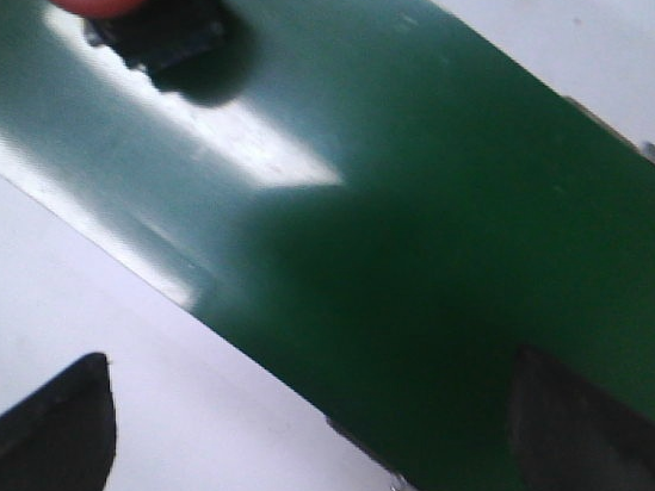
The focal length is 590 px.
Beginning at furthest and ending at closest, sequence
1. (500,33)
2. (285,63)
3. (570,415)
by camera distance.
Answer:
(500,33) > (285,63) > (570,415)

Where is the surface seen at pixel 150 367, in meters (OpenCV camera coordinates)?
(-0.088, 0.061, 0.293)

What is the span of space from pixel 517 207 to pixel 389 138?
2.11 inches

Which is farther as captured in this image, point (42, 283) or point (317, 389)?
point (42, 283)

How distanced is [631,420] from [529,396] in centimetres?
2.1

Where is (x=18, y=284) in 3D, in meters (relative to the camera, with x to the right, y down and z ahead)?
(-0.153, 0.019, 0.290)

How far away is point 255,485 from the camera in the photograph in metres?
0.299

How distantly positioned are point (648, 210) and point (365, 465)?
17.7 cm

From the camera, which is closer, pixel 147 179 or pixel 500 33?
pixel 147 179

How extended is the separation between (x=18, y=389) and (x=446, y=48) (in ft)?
0.840

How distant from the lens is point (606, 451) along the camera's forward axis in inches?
3.31

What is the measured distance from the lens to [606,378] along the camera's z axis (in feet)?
0.741

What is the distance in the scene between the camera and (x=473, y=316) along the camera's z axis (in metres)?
0.223

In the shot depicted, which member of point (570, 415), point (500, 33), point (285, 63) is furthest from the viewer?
point (500, 33)

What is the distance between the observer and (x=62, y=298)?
0.290 metres

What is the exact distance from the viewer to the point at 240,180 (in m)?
0.218

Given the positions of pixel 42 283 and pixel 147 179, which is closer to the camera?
pixel 147 179

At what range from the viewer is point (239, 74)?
21.5cm

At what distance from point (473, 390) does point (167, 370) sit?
0.152m

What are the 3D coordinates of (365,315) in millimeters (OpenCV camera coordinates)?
(14, 26, 222)

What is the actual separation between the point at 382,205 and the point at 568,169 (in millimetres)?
69

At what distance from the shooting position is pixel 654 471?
0.075 meters

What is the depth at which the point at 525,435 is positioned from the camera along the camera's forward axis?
0.362ft
